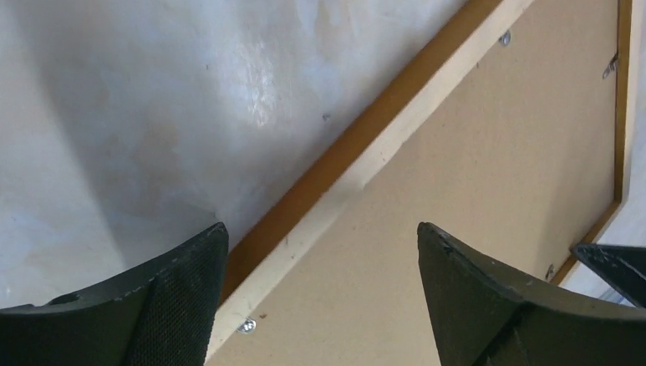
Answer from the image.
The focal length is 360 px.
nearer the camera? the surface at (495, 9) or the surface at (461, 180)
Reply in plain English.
The surface at (495, 9) sits closer.
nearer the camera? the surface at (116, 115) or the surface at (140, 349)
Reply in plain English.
The surface at (140, 349) sits closer.
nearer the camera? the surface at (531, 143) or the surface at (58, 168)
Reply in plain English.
The surface at (58, 168) sits closer.
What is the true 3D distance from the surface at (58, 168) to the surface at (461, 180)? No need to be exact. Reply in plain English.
Around 0.21 m, point to point.
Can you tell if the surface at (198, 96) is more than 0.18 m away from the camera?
No
